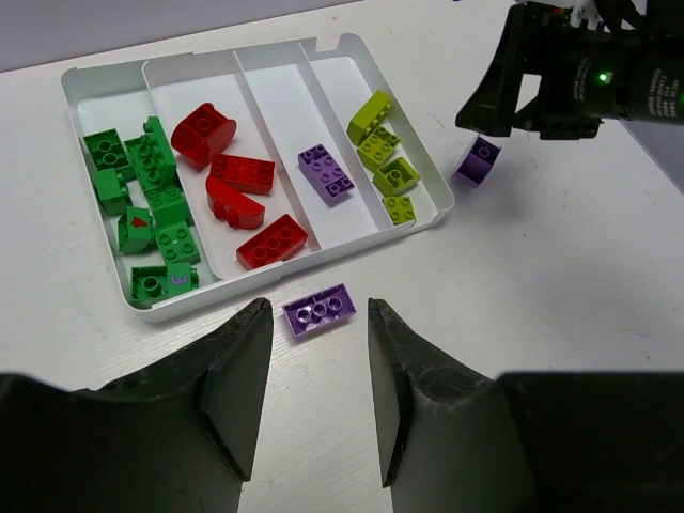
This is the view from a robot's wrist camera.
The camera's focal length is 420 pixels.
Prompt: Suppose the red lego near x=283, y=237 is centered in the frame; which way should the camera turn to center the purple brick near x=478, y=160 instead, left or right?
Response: Right

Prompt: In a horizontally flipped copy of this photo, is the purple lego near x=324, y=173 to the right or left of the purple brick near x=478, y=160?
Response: Right

